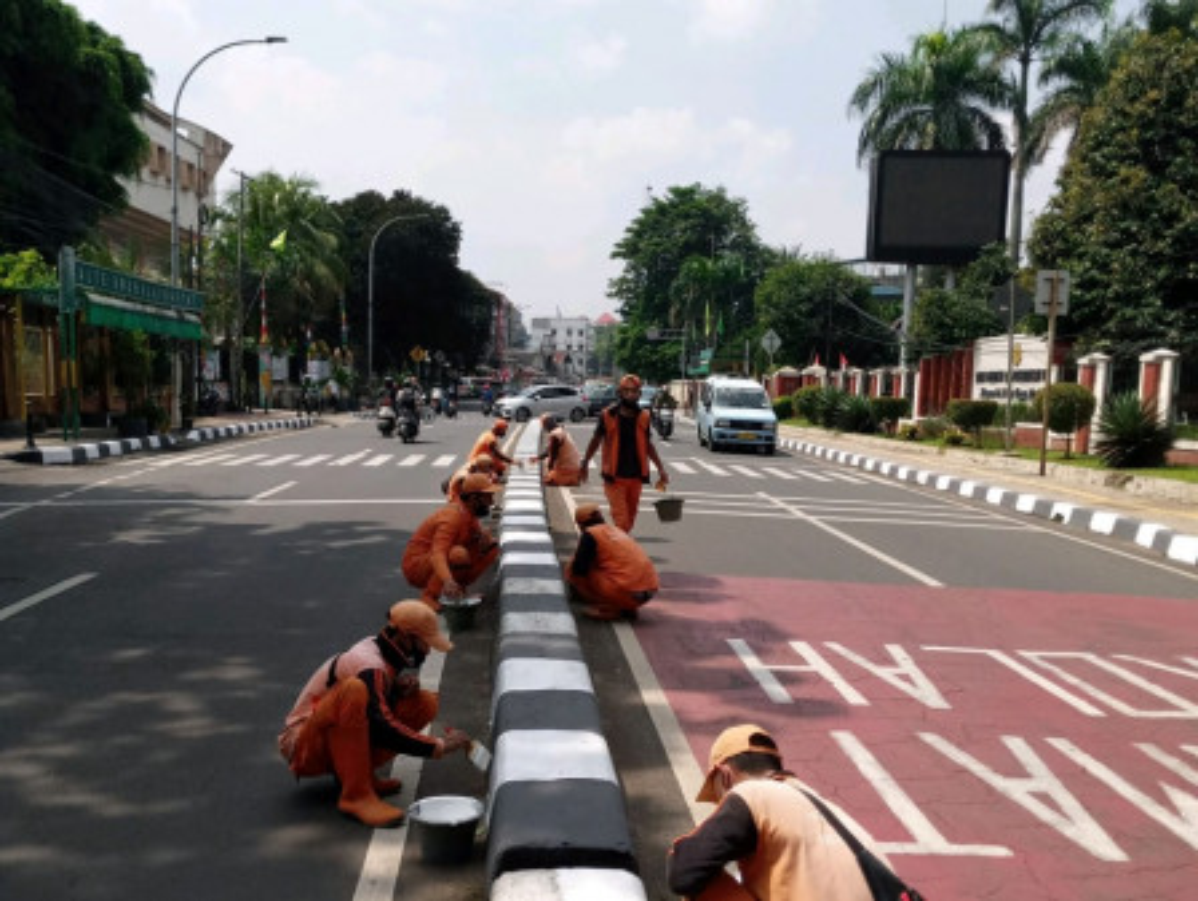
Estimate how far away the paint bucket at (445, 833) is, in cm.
346.5
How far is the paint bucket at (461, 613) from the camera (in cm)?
655.9
